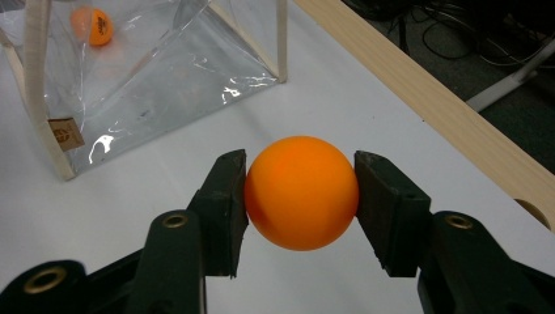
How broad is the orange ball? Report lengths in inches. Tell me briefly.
Somewhere near 1.4 in.
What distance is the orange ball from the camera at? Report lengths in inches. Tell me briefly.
That's 3.1 in.
